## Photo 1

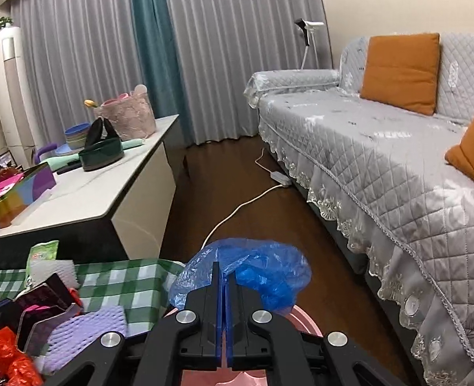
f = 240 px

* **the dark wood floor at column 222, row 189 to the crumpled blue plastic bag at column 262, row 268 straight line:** 1.215 meters.
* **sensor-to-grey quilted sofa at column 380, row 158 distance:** 0.436 meters.
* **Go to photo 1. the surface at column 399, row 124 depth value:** 0.614 meters.
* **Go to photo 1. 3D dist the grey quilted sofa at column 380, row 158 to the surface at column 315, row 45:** 1.891 meters.
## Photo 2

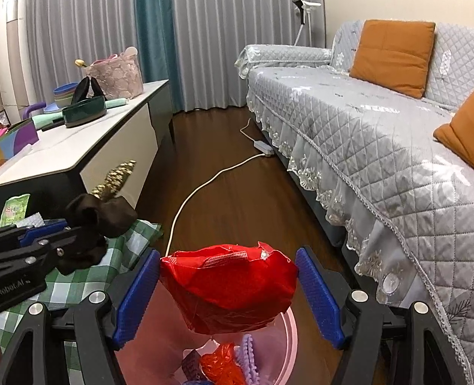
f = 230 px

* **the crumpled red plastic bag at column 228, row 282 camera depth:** 0.109 meters.
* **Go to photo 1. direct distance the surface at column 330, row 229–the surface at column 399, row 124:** 0.418 meters.
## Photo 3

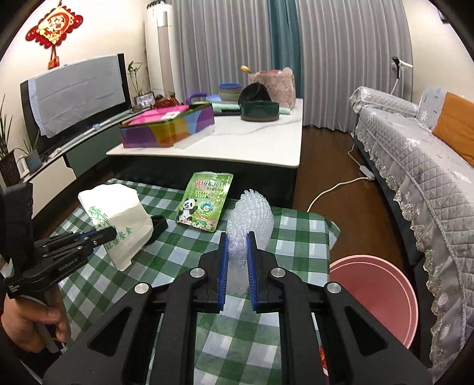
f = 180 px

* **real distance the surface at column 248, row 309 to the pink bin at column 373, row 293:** 0.307 meters.
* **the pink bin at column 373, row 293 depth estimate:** 0.277 meters.
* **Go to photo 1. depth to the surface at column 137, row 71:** 1.831 meters.
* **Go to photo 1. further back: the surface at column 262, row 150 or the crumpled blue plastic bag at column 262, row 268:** The surface at column 262, row 150.
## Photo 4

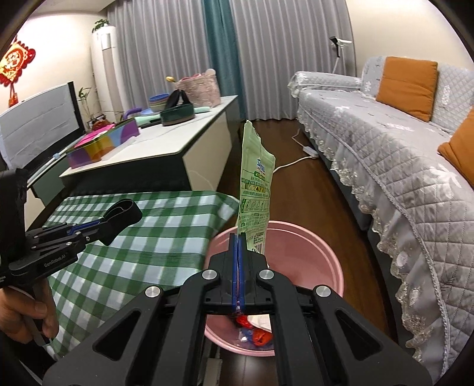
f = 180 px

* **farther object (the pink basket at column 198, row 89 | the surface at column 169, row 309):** The pink basket at column 198, row 89.
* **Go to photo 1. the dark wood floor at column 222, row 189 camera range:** 1.338 meters.
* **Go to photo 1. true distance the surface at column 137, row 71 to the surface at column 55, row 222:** 1.942 meters.
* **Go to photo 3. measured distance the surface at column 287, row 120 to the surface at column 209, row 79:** 1.864 meters.
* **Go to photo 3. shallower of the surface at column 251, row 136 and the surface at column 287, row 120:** The surface at column 251, row 136.
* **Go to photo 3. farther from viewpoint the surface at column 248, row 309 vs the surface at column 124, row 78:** The surface at column 124, row 78.
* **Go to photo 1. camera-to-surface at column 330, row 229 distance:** 0.757 meters.
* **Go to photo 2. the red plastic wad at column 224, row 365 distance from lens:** 0.350 meters.
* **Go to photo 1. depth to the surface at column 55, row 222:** 0.359 meters.
